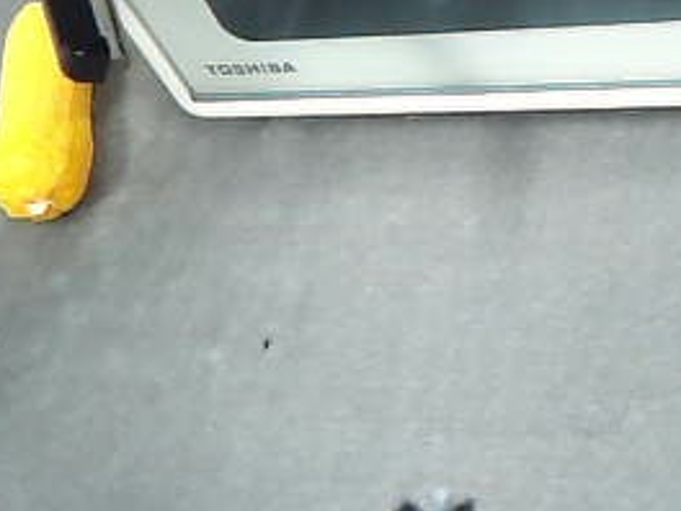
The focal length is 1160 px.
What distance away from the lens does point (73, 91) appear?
0.56m

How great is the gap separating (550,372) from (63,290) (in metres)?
0.23

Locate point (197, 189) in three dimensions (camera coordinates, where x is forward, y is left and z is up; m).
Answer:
(0.539, 0.065, 0.030)

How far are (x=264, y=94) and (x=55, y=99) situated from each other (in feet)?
0.35

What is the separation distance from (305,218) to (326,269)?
0.03m

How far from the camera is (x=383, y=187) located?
50.7 cm

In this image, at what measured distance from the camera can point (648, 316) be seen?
1.419 ft

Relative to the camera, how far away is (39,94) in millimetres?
555

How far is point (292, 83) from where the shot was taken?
50.1 cm

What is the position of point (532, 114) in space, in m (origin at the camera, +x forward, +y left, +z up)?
(0.503, -0.084, 0.061)

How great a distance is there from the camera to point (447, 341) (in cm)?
45.5

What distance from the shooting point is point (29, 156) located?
1.744 feet

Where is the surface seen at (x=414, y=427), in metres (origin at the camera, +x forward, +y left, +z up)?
(0.439, -0.028, -0.065)

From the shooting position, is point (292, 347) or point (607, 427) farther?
point (292, 347)

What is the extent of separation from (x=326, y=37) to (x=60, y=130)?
14.3 cm

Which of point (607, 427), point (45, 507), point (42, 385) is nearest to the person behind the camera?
point (607, 427)

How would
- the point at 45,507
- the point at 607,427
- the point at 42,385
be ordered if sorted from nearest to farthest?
the point at 607,427
the point at 45,507
the point at 42,385

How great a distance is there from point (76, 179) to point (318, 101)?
4.74 inches

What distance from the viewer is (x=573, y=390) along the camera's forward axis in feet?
1.40

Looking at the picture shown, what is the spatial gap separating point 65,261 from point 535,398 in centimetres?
23.1

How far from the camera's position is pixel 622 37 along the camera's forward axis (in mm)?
435

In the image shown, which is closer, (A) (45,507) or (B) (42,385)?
(A) (45,507)
